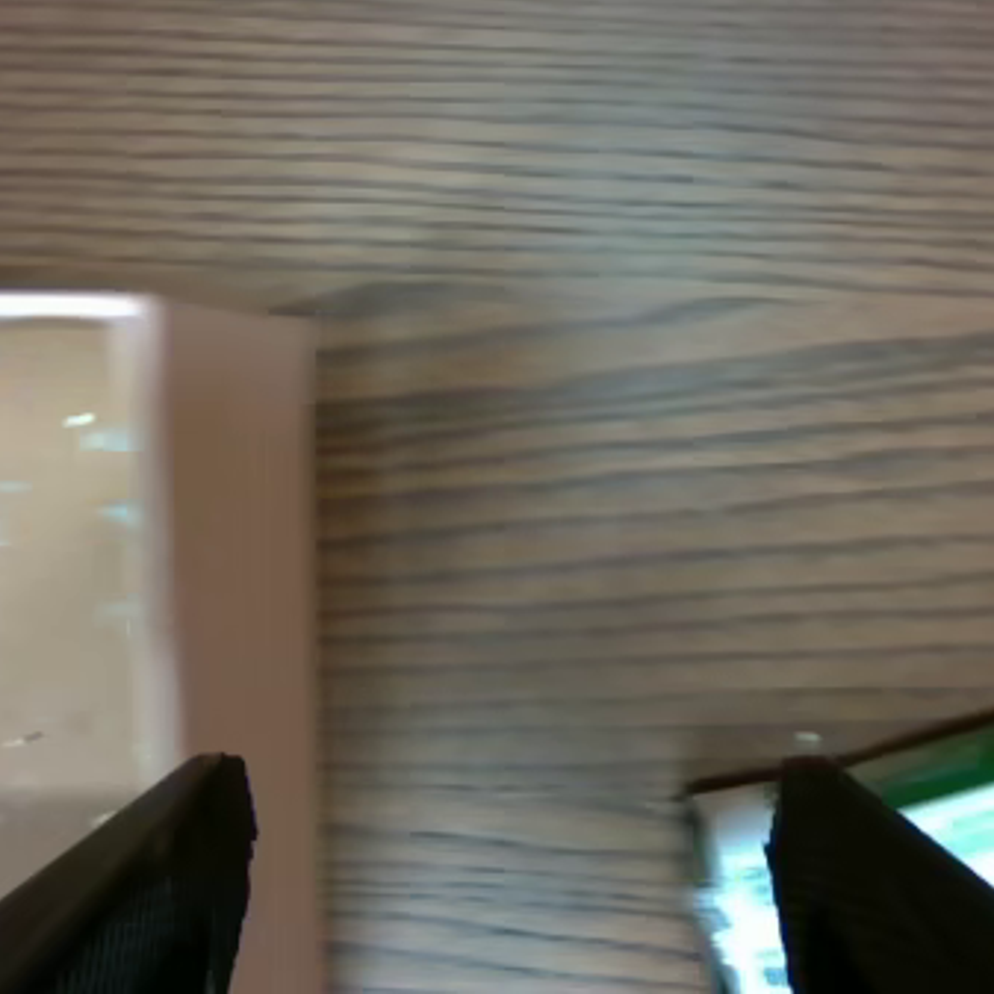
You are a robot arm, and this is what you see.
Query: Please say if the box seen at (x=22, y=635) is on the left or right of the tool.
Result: left
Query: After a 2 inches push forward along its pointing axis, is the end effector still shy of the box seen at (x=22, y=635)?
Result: Yes
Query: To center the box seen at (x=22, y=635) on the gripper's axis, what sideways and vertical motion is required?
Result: Left: 4.5 inches / down: 2.4 inches
